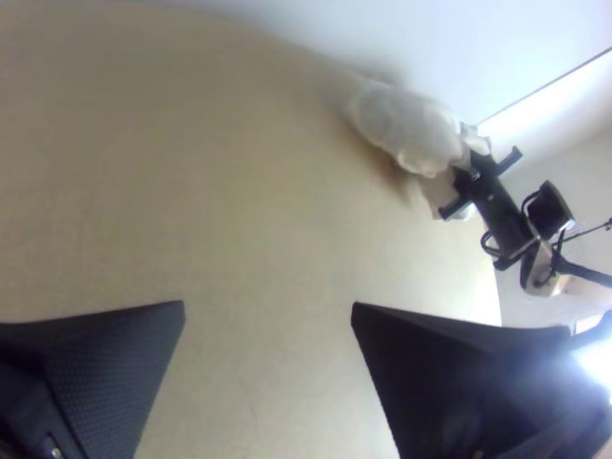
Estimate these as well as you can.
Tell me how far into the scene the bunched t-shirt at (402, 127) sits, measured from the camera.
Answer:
41.1 centimetres
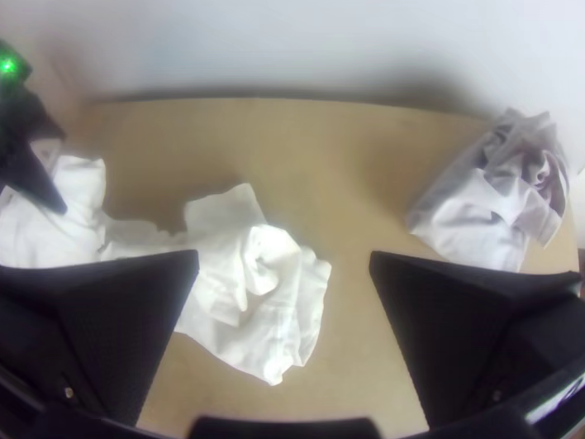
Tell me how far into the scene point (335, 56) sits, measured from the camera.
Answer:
50.4 centimetres
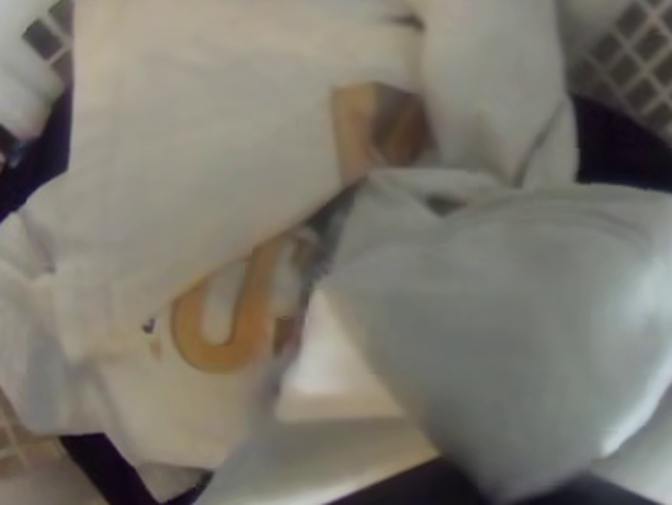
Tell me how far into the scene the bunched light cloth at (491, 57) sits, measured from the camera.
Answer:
32.5 centimetres
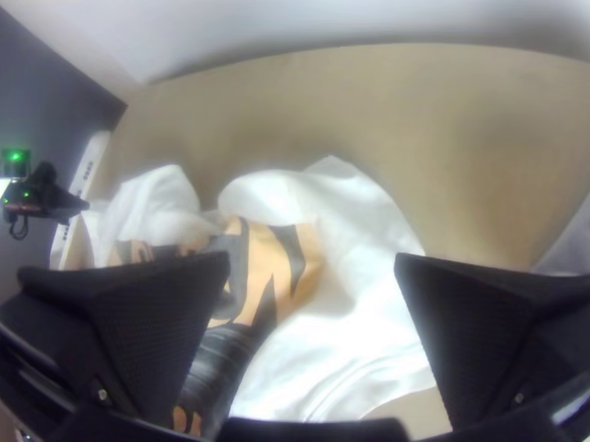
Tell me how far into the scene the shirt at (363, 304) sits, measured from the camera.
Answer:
16.0 centimetres
